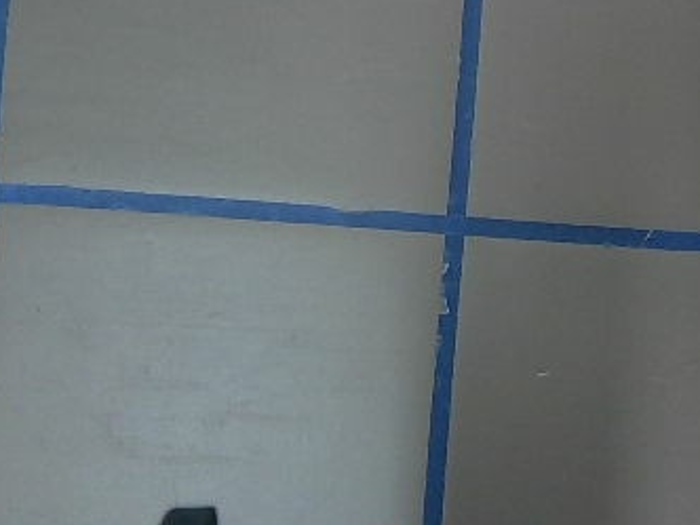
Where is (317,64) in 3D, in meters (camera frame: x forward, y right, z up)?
(0.503, -0.017, 0.103)

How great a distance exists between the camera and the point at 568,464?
1.681ft

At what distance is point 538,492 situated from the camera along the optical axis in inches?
20.25

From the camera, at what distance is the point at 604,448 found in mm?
511

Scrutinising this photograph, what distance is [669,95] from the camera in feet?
1.627

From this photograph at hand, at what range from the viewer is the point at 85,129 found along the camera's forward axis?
51.1 centimetres

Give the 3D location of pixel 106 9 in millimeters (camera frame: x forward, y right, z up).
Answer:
(506, -125, 130)

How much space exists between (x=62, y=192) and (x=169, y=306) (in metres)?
0.080

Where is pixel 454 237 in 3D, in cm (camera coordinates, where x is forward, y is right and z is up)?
(50.6, 5.4, 1.3)

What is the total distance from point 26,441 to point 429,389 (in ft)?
0.679

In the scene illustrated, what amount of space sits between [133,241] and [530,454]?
23.3cm

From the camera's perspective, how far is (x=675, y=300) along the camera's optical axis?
504 mm

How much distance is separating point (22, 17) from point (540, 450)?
0.348 m

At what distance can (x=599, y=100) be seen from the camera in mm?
498

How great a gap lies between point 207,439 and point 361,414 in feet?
0.262

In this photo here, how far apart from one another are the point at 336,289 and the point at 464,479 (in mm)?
119

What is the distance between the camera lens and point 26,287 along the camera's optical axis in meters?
0.518

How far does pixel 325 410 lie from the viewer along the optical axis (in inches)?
20.32
